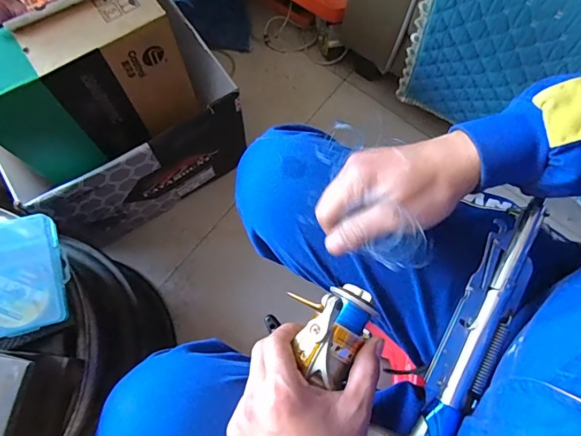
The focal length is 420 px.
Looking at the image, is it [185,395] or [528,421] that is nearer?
[528,421]

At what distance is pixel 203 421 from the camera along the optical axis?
32.2 cm

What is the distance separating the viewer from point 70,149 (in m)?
0.626

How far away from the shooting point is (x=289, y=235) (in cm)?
40.5

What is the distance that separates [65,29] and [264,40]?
57.1cm

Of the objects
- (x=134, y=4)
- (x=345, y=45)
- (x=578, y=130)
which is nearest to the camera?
(x=578, y=130)

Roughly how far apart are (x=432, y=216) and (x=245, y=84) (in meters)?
0.775

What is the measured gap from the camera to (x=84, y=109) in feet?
1.909

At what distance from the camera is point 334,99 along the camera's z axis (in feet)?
3.274

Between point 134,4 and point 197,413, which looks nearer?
point 197,413

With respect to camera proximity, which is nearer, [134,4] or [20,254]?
[20,254]

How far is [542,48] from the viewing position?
0.620m

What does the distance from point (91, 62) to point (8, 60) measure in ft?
0.304

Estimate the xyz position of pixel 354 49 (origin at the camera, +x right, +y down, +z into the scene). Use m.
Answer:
(0.137, -0.364, 0.919)

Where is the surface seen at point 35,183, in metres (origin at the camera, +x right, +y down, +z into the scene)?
(-0.382, -0.052, 0.628)

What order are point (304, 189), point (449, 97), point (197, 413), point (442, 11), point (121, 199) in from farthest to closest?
point (449, 97)
point (121, 199)
point (442, 11)
point (304, 189)
point (197, 413)

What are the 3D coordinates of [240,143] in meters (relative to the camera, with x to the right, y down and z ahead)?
(-0.095, -0.140, 0.799)

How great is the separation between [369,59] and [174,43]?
0.479m

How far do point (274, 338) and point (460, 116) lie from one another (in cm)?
69.7

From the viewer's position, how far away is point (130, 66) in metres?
0.575

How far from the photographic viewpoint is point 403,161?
0.307m

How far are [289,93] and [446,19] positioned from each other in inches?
15.89

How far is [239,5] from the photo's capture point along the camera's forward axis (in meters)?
1.010
